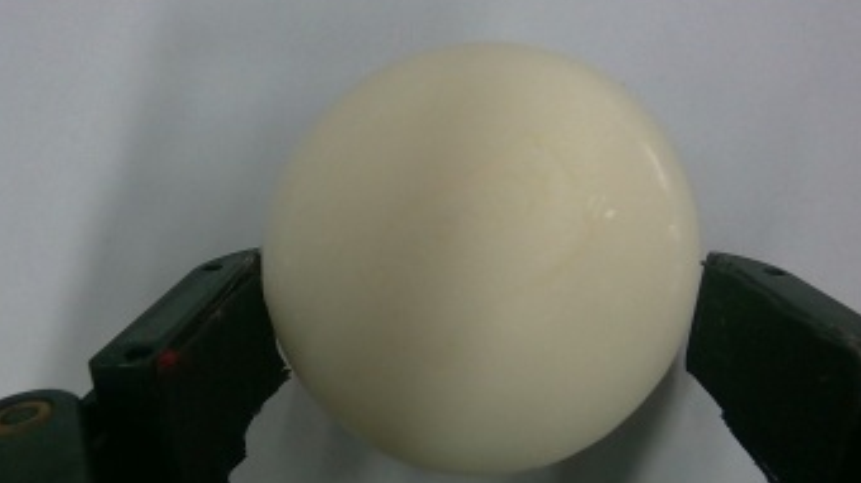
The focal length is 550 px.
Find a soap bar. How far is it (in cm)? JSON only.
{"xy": [482, 271], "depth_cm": 7.6}
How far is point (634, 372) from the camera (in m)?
0.076
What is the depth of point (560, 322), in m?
0.075
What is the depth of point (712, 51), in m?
0.108
